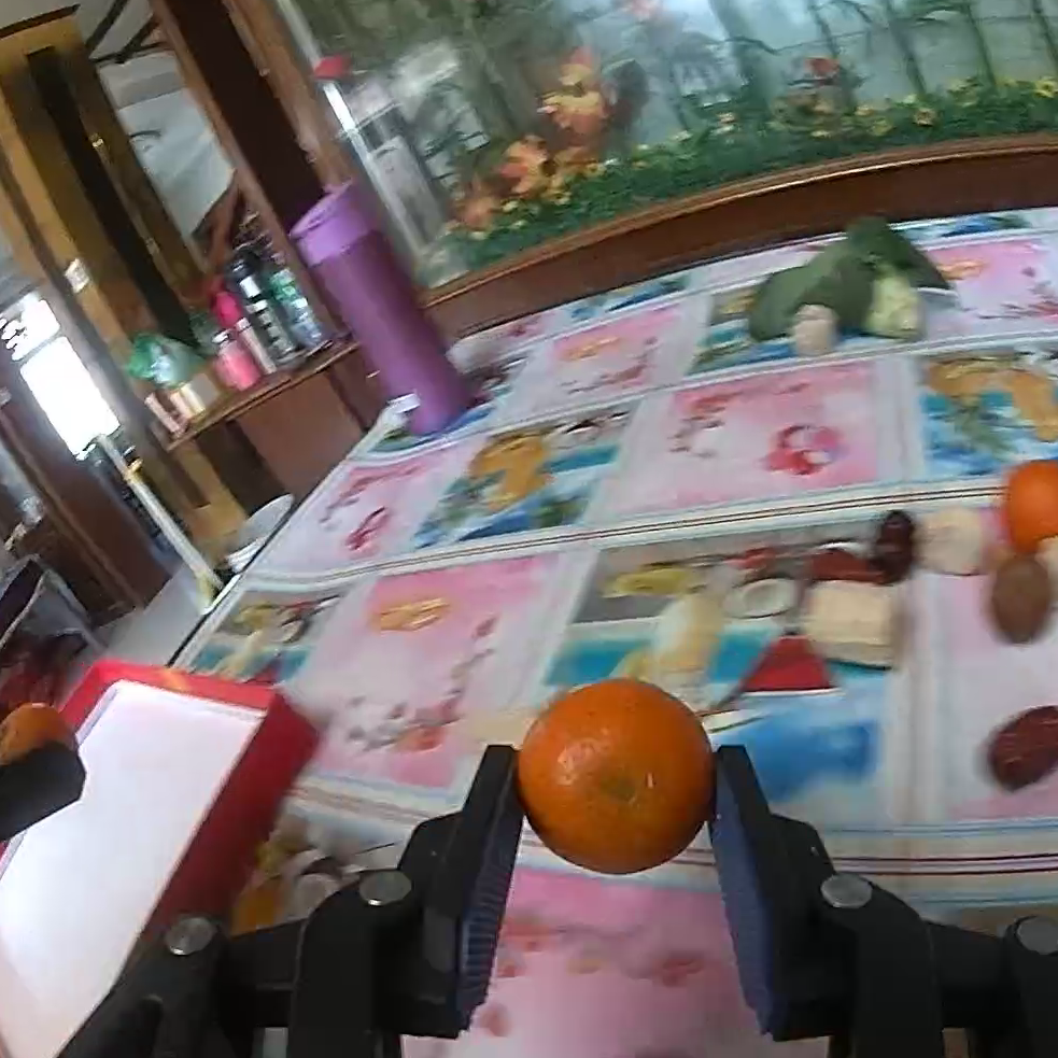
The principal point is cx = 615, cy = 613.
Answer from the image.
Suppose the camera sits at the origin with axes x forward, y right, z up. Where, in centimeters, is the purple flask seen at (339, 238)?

(41.6, -20.5, 27.4)

